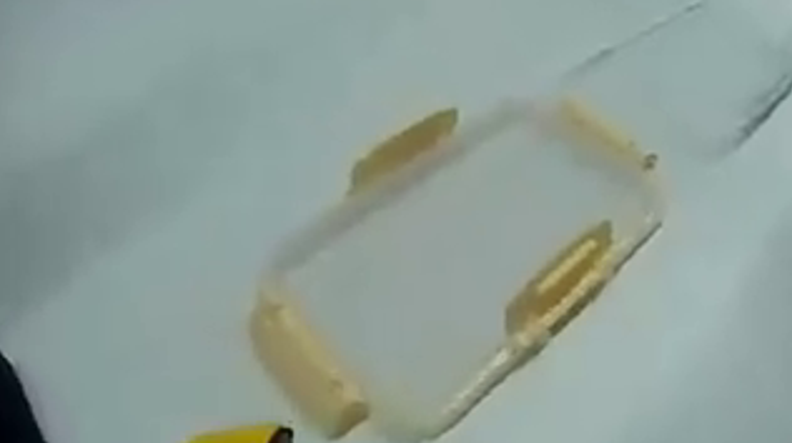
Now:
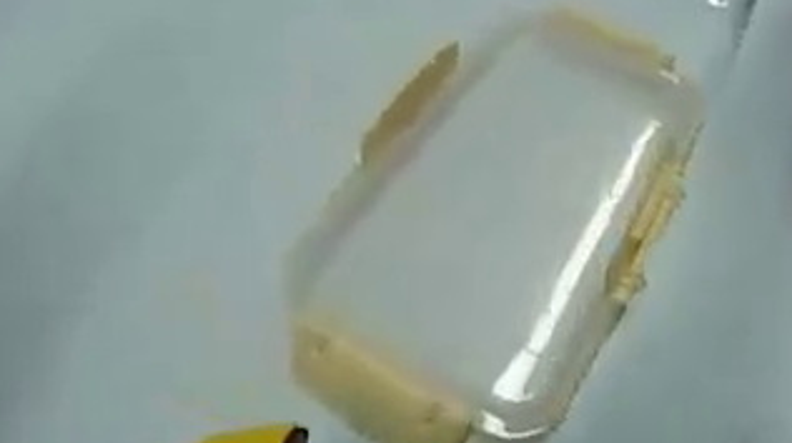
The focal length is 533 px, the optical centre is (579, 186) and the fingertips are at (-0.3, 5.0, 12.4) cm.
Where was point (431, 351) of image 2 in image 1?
[360, 346]
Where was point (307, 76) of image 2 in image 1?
[338, 114]
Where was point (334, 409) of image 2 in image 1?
[269, 368]
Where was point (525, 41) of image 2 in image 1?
[520, 125]
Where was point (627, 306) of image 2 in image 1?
[535, 355]
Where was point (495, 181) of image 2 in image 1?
[457, 231]
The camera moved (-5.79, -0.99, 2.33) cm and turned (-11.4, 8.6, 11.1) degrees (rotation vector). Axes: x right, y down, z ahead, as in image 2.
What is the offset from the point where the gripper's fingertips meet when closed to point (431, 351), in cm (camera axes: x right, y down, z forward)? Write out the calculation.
Match in image 1: (360, 346)
Lens distortion: too large to triangulate
Depth by eye ≈ 16.6 cm
Right of the camera ≈ -4.9 cm
Down from the camera ≈ 5.5 cm
From the fingertips = (right, down, depth) - fingertips = (-4.9, 5.5, 16.6) - (-0.3, 5.0, 12.4) = (-4.6, 0.5, 4.2) cm
Is that point where the fingertips would close? no
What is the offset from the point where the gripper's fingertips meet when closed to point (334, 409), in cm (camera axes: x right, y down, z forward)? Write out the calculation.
Match in image 1: (269, 368)
Lens distortion: too large to triangulate
Depth by eye ≈ 14.8 cm
Right of the camera ≈ -7.9 cm
Down from the camera ≈ 7.2 cm
From the fingertips = (right, down, depth) - fingertips = (-7.9, 7.2, 14.8) - (-0.3, 5.0, 12.4) = (-7.6, 2.2, 2.4) cm
Is that point where the fingertips would close? no
